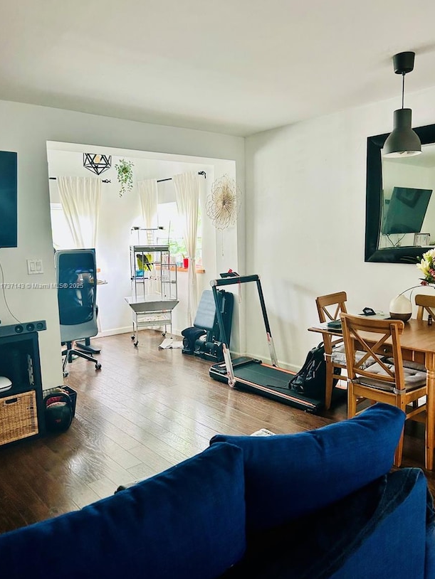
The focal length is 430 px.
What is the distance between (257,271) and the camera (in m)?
4.82

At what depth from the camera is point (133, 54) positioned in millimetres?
2403

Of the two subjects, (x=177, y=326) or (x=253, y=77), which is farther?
(x=177, y=326)

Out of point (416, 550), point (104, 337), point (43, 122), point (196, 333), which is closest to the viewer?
point (416, 550)

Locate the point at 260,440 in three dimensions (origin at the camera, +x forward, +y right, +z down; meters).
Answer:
(1.06, 0.11, 0.38)

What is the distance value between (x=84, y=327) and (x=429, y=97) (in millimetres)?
3900

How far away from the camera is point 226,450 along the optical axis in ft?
3.19

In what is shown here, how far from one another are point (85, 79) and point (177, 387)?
109 inches

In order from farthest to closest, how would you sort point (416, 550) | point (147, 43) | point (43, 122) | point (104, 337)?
1. point (104, 337)
2. point (43, 122)
3. point (147, 43)
4. point (416, 550)

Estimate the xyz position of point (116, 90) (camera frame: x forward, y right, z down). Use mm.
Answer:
(3034, -723, -1422)

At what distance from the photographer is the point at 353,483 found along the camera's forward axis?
109 centimetres

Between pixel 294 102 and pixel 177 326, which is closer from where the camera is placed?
pixel 294 102

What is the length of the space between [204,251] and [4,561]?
17.2ft

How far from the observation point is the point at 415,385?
8.88 feet

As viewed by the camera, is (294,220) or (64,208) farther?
(64,208)

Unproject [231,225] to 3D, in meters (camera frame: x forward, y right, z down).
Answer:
(4.88, 0.16, -0.73)

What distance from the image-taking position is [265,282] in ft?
15.5

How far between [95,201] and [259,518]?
5631mm

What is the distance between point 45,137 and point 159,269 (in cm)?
328

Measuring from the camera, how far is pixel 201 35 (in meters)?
2.20

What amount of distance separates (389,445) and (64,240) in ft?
18.0

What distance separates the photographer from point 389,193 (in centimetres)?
349

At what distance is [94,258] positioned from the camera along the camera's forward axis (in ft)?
15.5
